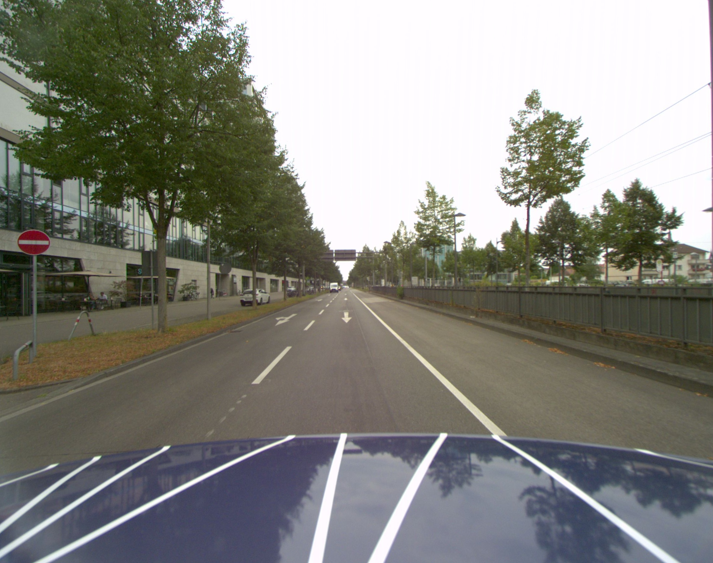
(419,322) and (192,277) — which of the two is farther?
(192,277)

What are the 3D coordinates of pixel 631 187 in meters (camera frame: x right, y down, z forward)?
(26.59, -9.04, 29.94)

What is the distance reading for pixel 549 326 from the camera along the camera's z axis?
8.13 m

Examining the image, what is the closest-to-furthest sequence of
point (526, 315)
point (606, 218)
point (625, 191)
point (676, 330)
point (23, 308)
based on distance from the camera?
point (676, 330), point (526, 315), point (23, 308), point (606, 218), point (625, 191)

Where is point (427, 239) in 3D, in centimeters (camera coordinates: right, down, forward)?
(435, -260, 1858)

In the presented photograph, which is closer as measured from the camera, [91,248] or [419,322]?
[419,322]

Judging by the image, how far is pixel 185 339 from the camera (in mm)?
8888

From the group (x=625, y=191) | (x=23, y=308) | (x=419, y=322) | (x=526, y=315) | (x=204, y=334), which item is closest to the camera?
(x=526, y=315)

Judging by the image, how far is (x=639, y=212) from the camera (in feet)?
97.8

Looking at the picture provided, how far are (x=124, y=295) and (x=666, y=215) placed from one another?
163ft

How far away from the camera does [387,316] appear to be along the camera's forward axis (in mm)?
15339

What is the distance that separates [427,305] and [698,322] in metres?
14.1

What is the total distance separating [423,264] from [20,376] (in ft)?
220

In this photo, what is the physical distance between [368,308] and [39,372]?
16429 millimetres

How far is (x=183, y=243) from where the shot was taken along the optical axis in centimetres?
3408

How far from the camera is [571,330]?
23.2 feet

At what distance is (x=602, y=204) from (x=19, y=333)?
32375 millimetres

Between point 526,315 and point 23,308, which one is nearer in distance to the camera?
point 526,315

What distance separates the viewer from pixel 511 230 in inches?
1944

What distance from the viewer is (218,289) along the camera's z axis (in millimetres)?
43176

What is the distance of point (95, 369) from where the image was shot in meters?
5.89

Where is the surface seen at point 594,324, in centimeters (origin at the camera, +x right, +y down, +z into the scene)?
(501, 91, 644)

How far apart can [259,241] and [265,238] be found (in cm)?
54
